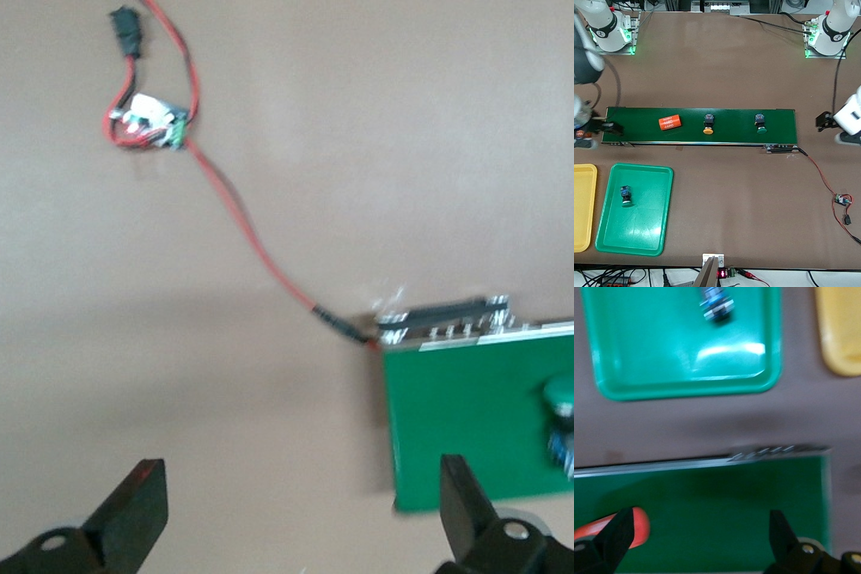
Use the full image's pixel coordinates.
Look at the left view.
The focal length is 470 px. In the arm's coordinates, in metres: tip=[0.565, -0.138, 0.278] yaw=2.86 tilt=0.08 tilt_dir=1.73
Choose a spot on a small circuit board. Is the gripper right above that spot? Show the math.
Small circuit board: pixel (146, 121)
Where the gripper would land: (313, 310)
Offset right in the picture ≈ -0.141 m
Offset up in the picture ≈ 0.174 m
Picture right, in the arm's axes = (cos(yaw), sin(yaw)) = (cos(2.86), sin(2.86)) = (-0.961, 0.278)
Picture up, in the arm's axes = (-sin(yaw), cos(yaw)) = (-0.278, -0.961)
Move = offset right * picture right + offset up * picture up = -0.141 * (-0.961, 0.278) + 0.174 * (-0.278, -0.961) = (0.087, -0.206) m
Target = tip + move = (0.565, -0.138) + (0.087, -0.206) = (0.652, -0.344) m
Length of the move = sqrt(0.087^2 + (-0.206)^2) = 0.224 m
Lined up (within 0.02 m)? 0.224 >= 0.02, so no
